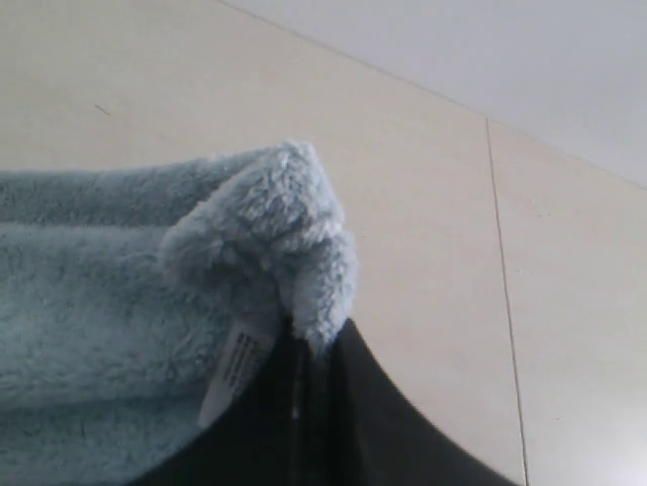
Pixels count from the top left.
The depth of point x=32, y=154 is 438 millimetres.
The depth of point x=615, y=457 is 521 millimetres.
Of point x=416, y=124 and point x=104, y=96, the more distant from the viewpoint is point x=416, y=124.
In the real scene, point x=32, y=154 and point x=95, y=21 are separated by 187 millimetres, point to point.
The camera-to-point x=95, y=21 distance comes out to 541 millimetres.
